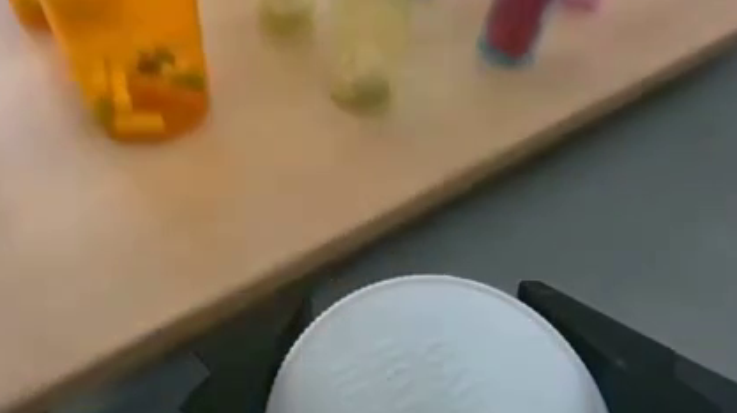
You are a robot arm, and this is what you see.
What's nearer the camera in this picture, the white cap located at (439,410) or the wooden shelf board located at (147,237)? The white cap is nearer the lens.
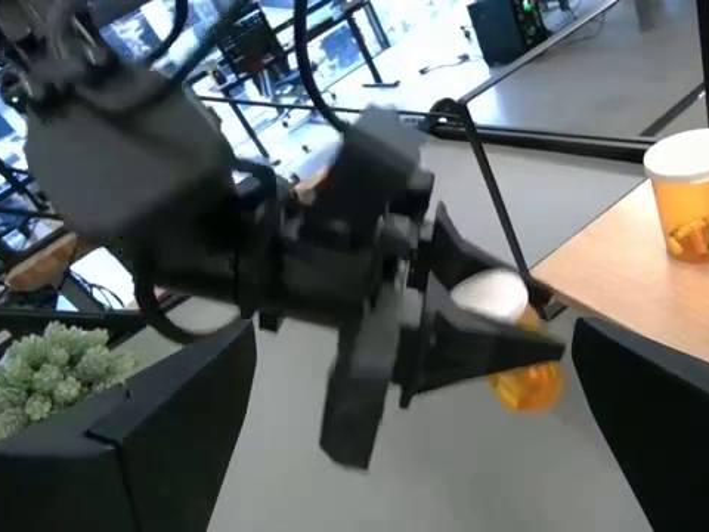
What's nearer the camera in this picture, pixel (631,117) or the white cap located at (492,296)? The white cap located at (492,296) is nearer the lens.
